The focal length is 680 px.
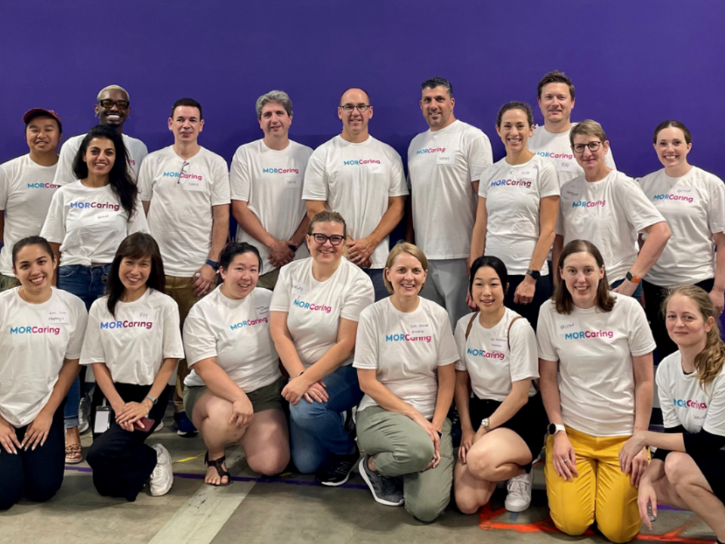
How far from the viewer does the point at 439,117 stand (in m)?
4.12

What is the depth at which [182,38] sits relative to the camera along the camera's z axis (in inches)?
188

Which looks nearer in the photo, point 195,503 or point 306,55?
point 195,503

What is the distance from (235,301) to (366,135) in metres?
1.37

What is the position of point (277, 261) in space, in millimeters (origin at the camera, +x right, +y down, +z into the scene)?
(-525, -68, 4211)

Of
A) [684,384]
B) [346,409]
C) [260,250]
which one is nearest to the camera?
[684,384]

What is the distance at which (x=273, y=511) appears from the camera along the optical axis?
311 cm

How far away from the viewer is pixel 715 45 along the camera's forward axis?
431 centimetres

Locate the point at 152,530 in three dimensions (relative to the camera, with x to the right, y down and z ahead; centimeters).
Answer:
(-90, 111, 294)

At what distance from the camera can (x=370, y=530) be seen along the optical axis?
2943 millimetres

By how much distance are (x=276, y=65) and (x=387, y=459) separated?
9.39 feet

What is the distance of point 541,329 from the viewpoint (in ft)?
10.5

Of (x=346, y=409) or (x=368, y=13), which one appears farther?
(x=368, y=13)

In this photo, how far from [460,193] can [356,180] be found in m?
0.62

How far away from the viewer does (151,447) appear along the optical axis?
11.1ft

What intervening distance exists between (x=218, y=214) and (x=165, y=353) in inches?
43.6

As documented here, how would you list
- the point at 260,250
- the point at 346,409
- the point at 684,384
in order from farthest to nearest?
the point at 260,250 → the point at 346,409 → the point at 684,384

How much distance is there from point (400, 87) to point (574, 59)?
3.73ft

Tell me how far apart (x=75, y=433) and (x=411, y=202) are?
2353mm

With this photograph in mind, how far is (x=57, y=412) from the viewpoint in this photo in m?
3.35

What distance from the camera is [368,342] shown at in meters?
3.29

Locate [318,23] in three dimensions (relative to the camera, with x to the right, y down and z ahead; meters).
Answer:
(-0.30, -1.71, 4.67)

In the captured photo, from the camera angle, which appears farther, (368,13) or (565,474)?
(368,13)
